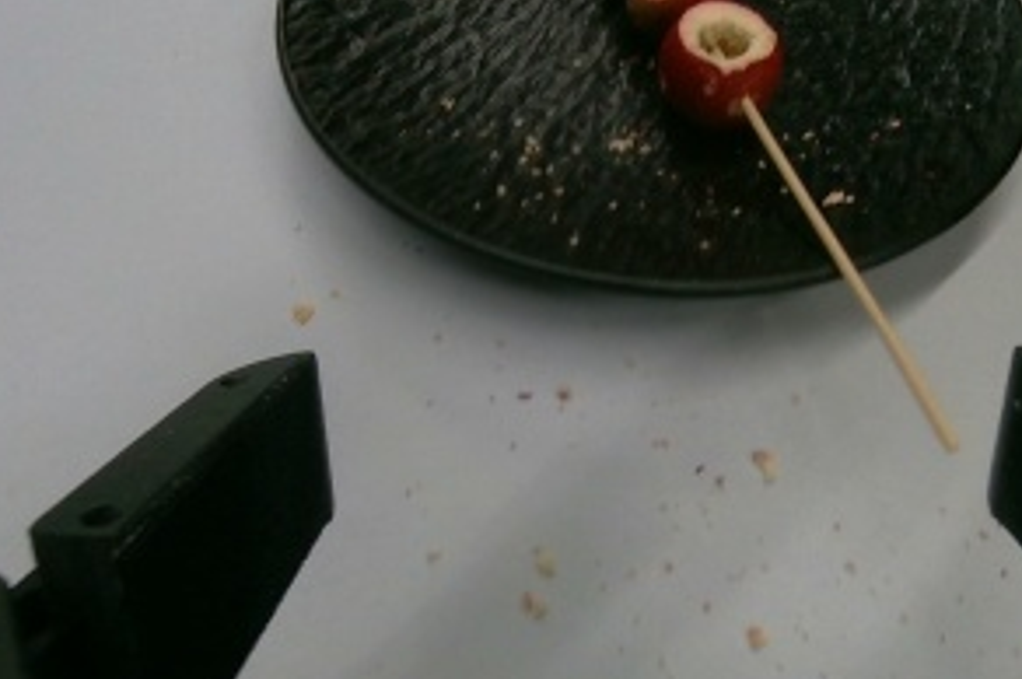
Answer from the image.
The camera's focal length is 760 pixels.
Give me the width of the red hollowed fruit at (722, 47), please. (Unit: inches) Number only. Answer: 1.2
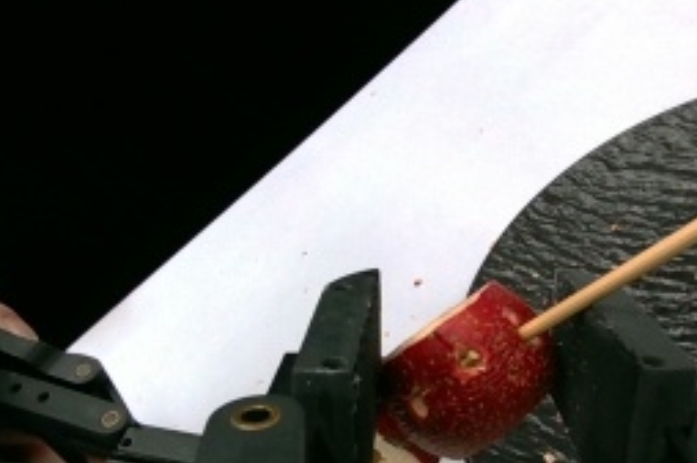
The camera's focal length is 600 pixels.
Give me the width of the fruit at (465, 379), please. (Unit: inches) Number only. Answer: 0.9
